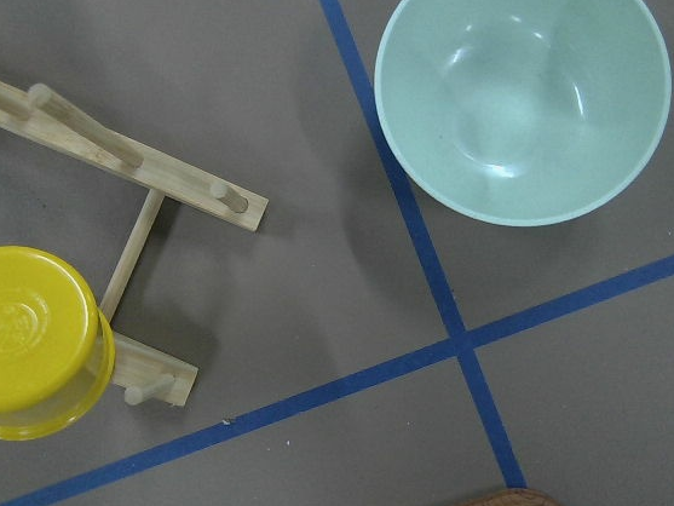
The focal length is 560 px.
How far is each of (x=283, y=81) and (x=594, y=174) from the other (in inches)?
6.80

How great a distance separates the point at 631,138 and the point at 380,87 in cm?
11.9

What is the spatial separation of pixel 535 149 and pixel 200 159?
0.184 meters

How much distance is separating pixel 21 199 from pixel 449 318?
0.254 m

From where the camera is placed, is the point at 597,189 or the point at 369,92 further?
the point at 369,92

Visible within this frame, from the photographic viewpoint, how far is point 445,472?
11.88 inches

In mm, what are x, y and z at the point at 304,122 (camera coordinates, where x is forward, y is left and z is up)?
(318, 18, 74)

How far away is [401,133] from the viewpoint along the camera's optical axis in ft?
0.879

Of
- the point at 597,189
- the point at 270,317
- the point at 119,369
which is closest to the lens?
the point at 597,189

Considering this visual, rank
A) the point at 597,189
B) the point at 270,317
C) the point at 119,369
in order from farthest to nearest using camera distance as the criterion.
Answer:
the point at 270,317, the point at 119,369, the point at 597,189

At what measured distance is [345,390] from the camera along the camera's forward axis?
30.8 cm

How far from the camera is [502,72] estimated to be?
29.9 cm

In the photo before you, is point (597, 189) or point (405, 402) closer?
point (597, 189)

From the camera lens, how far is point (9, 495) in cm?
31.5

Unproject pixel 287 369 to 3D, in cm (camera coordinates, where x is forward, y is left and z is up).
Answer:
(31.0, 2.7, -6.4)

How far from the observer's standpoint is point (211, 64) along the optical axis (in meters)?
0.323

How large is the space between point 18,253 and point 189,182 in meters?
0.091

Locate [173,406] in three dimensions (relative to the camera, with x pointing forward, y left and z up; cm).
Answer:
(31.3, 9.1, -8.5)

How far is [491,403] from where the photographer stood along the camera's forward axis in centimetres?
30.3

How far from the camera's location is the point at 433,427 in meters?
0.304

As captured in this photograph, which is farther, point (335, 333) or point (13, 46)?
point (13, 46)

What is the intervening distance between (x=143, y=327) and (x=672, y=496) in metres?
0.299

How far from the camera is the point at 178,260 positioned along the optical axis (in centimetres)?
31.7
